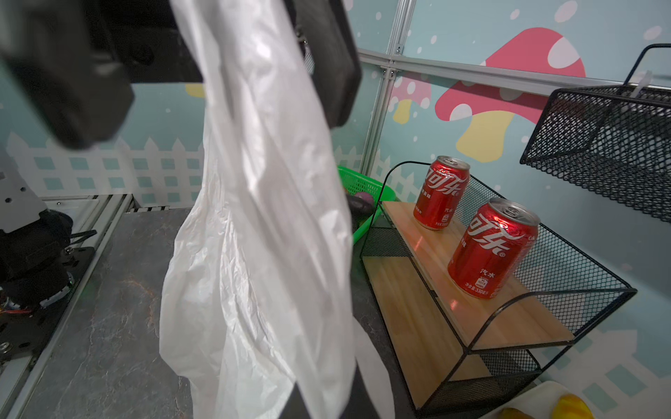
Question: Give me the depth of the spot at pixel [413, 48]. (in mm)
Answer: approximately 670 millimeters

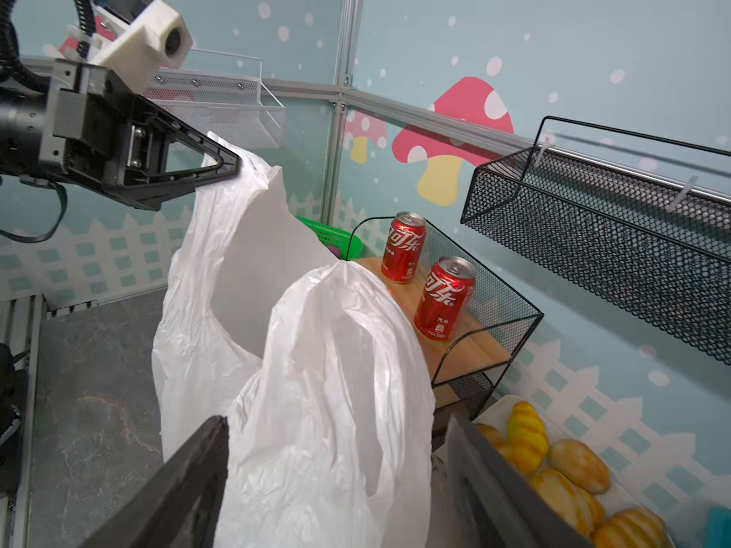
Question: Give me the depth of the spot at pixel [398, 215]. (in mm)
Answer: approximately 557 millimeters

